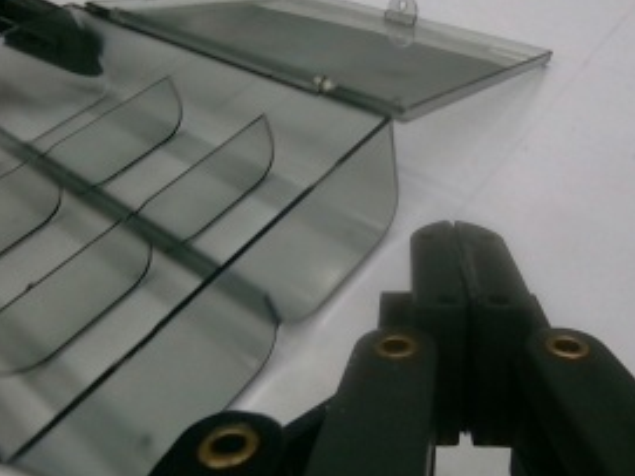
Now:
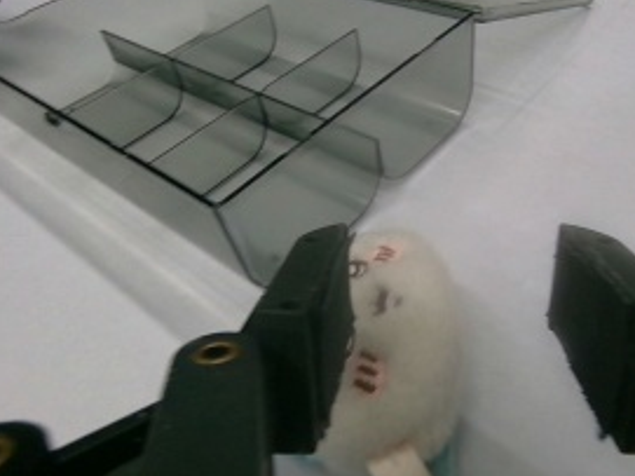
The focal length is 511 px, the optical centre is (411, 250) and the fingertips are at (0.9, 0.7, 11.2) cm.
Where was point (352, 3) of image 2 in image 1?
[260, 84]
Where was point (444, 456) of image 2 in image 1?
out of view
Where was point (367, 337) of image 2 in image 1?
out of view
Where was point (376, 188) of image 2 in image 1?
[273, 341]
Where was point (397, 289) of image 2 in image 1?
out of view
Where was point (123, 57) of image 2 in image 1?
out of view
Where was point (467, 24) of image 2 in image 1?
[384, 132]
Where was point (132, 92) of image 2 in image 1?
[10, 181]
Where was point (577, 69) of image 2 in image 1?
[529, 152]
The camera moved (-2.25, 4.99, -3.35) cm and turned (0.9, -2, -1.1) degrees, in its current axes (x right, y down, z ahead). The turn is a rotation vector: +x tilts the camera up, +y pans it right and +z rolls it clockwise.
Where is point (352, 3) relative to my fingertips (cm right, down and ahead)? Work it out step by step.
In image 1: (260, 84)
Lens distortion: small
Corrected for the turn = (260, 84) rotated by (-0.9, 2, 1.1) degrees = (283, 92)
Shift in y = 92 - 3 = 89 px
Pixels from centre = 92 - 250 = -158 px
Depth = (focal length * move down - pixels from centre * move ahead) / shift = (511 * 4.99 - (-158) * (-3.35)) / 89 = (2549.89 - 529.3) / 89 = 2020.59 / 89 = 22.7 cm
Right of the camera = (x - centre x) * depth / focal length = (352 - 411) * 22.7 / 511 = -2.6 cm
Down from the camera = (y - centre y) * depth / focal length = (3 - 250) * 22.7 / 511 = -11.0 cm
Offset = (right, down, depth) - fingertips = (-2.6, -11.0, 22.7) - (0.9, 0.7, 11.2) = (-3.5, -11.7, 11.5) cm
Is that point where the fingertips would close? no
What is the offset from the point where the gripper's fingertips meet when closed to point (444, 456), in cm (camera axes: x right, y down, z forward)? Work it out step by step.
In image 1: out of view, so can't triangulate
Depth ≈ 12.1 cm
Right of the camera = (x - centre x) * depth / focal length = (444 - 411) * 12.1 / 511 = 0.8 cm
Down from the camera = (y - centre y) * depth / focal length = (456 - 250) * 12.1 / 511 = 4.9 cm
Offset = (right, down, depth) - fingertips = (0.8, 4.9, 12.1) - (0.9, 0.7, 11.2) = (-0.1, 4.2, 0.9) cm
Is that point where the fingertips would close? no
